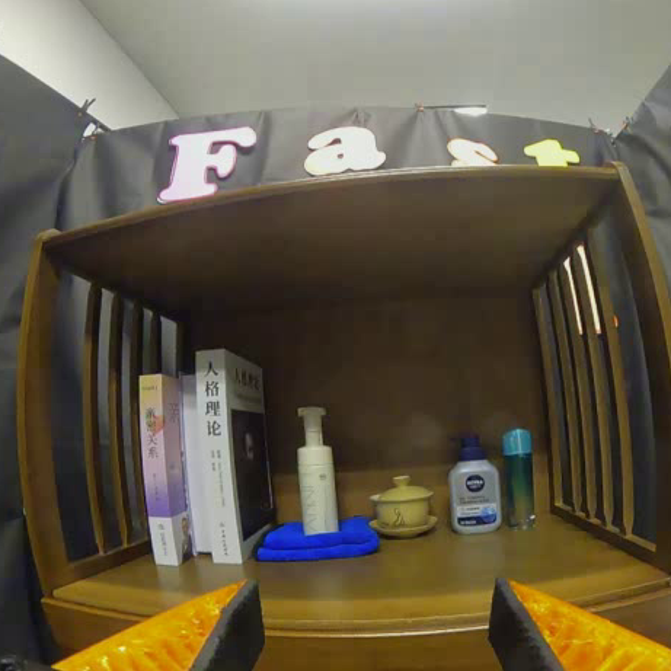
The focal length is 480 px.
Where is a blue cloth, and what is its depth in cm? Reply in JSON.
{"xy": [290, 545], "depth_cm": 49.9}
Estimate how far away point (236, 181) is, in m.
1.329
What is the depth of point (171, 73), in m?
2.314
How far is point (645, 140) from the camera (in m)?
1.319
